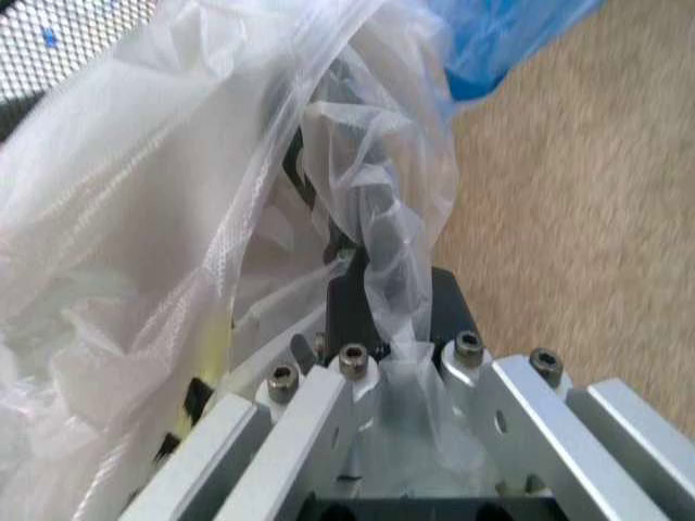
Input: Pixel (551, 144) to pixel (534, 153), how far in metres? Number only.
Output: 0.017
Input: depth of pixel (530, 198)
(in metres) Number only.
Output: 0.360
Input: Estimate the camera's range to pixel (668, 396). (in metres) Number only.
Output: 0.302
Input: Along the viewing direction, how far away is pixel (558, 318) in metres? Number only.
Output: 0.335
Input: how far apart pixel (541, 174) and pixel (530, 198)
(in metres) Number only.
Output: 0.023
